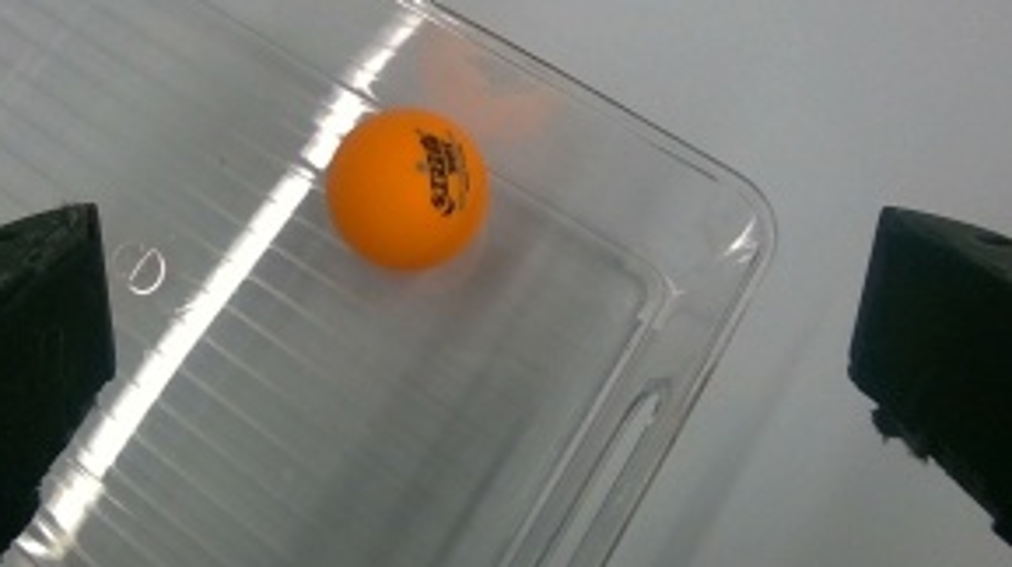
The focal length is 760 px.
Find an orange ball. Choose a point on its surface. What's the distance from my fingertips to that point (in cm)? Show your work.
Where the fingertips would meet: pixel (478, 232), depth ≈ 11.4 cm
Orange ball: pixel (404, 173), depth ≈ 17.4 cm
Ahead = object depth - fingertip depth = 17.4 - 11.4 = 6.0 cm
Right of the fingertips ≈ -1.2 cm
Down from the fingertips ≈ -1.0 cm
Straight-line distance = √(ahead² + right² + down²) = √(6.0² + (-1.2)² + (-1.0)²) = 6.2 cm
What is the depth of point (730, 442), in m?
0.195
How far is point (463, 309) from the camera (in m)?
0.209
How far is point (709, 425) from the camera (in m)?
0.197
